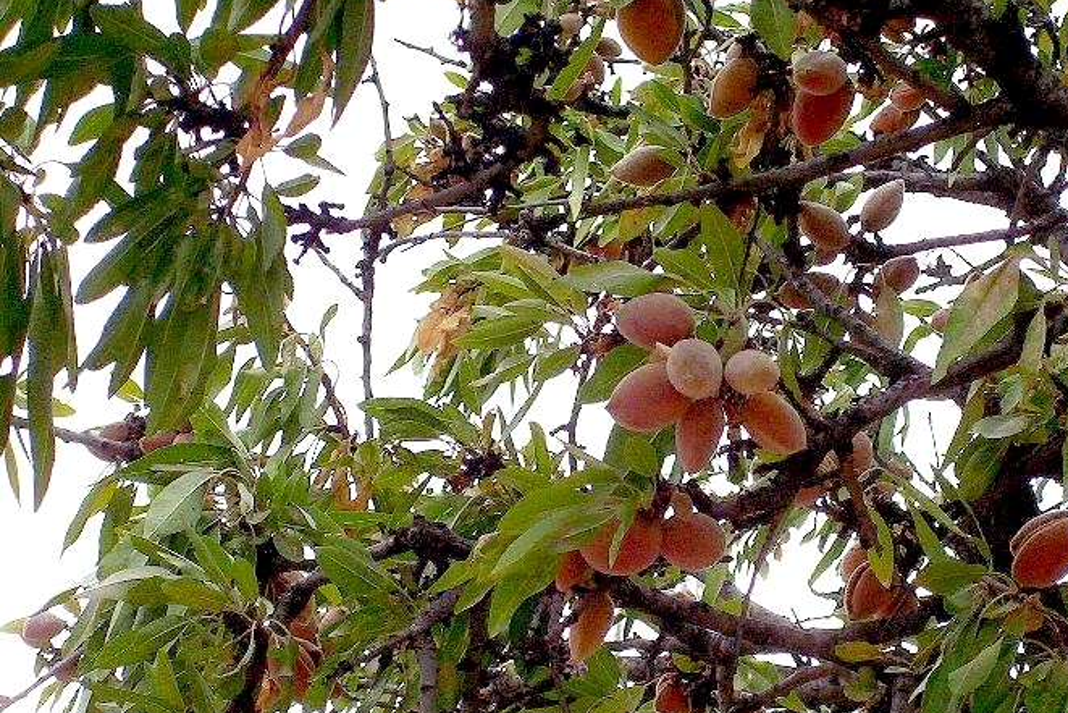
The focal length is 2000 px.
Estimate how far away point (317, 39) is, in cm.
78.9
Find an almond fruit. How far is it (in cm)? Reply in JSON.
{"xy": [1049, 548], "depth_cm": 91.2}
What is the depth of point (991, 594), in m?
0.931
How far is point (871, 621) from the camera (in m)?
1.045
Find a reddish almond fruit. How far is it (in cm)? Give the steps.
Location: (647, 400)
Edges: (606, 406), (684, 395)
Size in pixels = sqrt((684 - 606)^2 + (406 - 395)^2) = 79 px
True size ≈ 3.2 cm
Depth = focal length * true size / size in pixels = 2000 * 3.2 / 79 = 81.0 cm
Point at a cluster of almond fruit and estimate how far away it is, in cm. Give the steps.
Location: (698, 385)
Edges: (616, 327), (798, 450)
Size in pixels = sqrt((798 - 616)^2 + (450 - 327)^2) = 220 px
True size ≈ 8.9 cm
Depth = focal length * true size / size in pixels = 2000 * 8.9 / 220 = 80.9 cm
